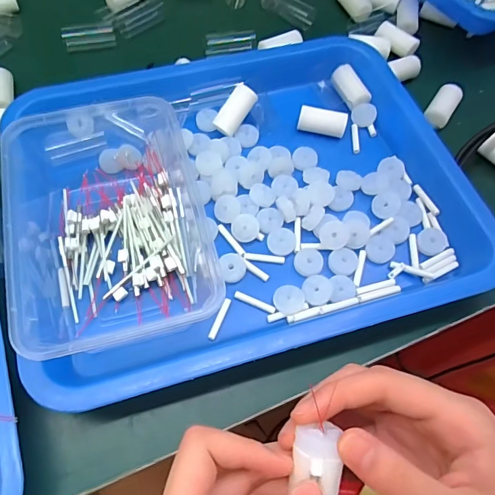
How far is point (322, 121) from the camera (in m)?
0.350
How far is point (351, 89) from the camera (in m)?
0.367
